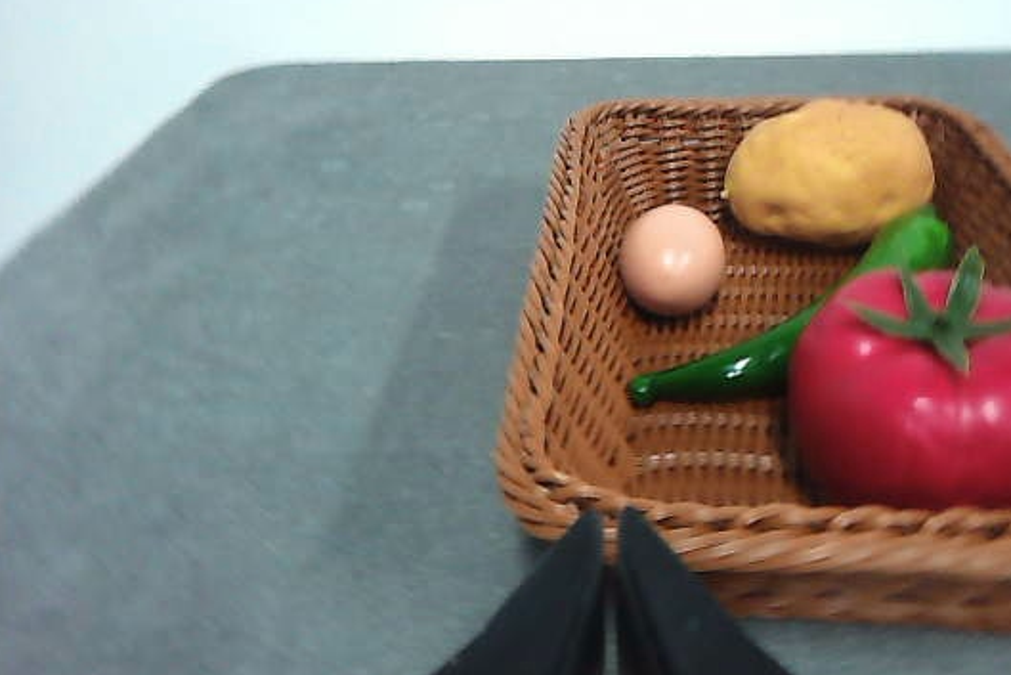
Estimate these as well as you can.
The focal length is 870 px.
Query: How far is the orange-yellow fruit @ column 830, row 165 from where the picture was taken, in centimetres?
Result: Approximately 37.0 centimetres.
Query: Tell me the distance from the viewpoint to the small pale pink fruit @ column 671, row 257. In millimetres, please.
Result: The camera is 339 millimetres from the small pale pink fruit @ column 671, row 257.
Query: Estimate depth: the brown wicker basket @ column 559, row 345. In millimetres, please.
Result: Estimated at 263 millimetres.
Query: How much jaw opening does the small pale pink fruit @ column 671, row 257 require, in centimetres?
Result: Roughly 4.3 centimetres.
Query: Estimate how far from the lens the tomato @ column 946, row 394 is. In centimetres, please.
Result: About 22.2 centimetres.
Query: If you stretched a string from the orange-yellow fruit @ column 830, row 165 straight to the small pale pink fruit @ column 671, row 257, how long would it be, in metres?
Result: approx 0.087 metres
